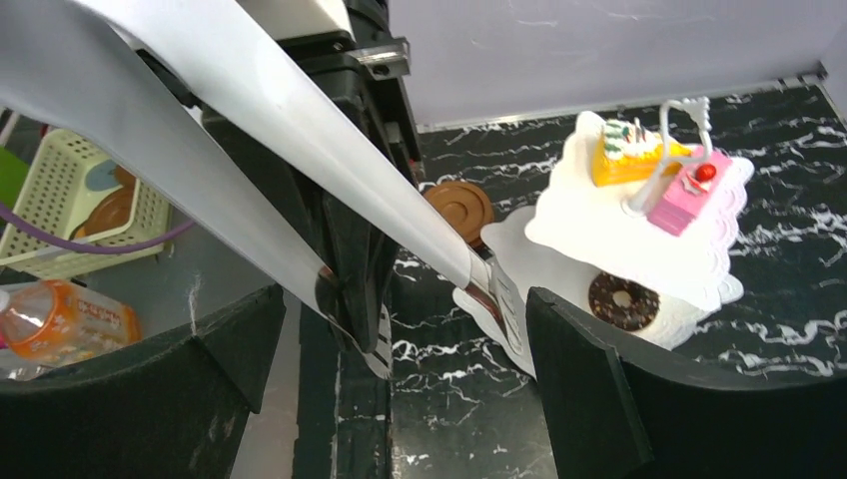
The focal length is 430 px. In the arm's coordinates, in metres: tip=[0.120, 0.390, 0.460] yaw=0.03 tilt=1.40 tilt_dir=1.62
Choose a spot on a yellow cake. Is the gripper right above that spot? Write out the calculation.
Yellow cake: at (627, 154)
Going straight down, the gripper lands at: (401, 295)
Gap right in the image ~ 0.155 m
Gap up in the image ~ 0.171 m
Image right, in the arm's axes = (cos(yaw), sin(yaw)) = (cos(0.03), sin(0.03)) = (1.000, 0.030)
Image up, in the arm's axes = (-sin(yaw), cos(yaw)) = (-0.030, 1.000)
Move = gap right * image right + gap up * image up = 0.155 * (1.000, 0.030) + 0.171 * (-0.030, 1.000) = (0.150, 0.176) m
Goal = tip + move = (0.120, 0.390) + (0.150, 0.176) = (0.270, 0.566) m
Distance to move = sqrt(0.150**2 + 0.176**2) = 0.231 m
Lined up (within 0.02 m)? 0.231 >= 0.02, so no
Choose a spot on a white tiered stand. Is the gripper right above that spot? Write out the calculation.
White tiered stand: at (580, 235)
Going straight down, the gripper lands at: (401, 295)
Gap right in the image ~ 0.114 m
Gap up in the image ~ 0.118 m
Image right, in the arm's axes = (cos(yaw), sin(yaw)) = (cos(0.03), sin(0.03)) = (1.000, 0.030)
Image up, in the arm's axes = (-sin(yaw), cos(yaw)) = (-0.030, 1.000)
Move = gap right * image right + gap up * image up = 0.114 * (1.000, 0.030) + 0.118 * (-0.030, 1.000) = (0.110, 0.121) m
Goal = tip + move = (0.120, 0.390) + (0.110, 0.121) = (0.230, 0.511) m
Distance to move = sqrt(0.110**2 + 0.121**2) = 0.164 m
Lined up (within 0.02 m)? 0.164 >= 0.02, so no
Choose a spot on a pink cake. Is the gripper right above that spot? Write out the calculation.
Pink cake: at (686, 195)
Going straight down, the gripper lands at: (401, 295)
Gap right in the image ~ 0.189 m
Gap up in the image ~ 0.130 m
Image right, in the arm's axes = (cos(yaw), sin(yaw)) = (cos(0.03), sin(0.03)) = (1.000, 0.030)
Image up, in the arm's axes = (-sin(yaw), cos(yaw)) = (-0.030, 1.000)
Move = gap right * image right + gap up * image up = 0.189 * (1.000, 0.030) + 0.130 * (-0.030, 1.000) = (0.185, 0.136) m
Goal = tip + move = (0.120, 0.390) + (0.185, 0.136) = (0.305, 0.526) m
Distance to move = sqrt(0.185**2 + 0.136**2) = 0.230 m
Lined up (within 0.02 m)? 0.230 >= 0.02, so no
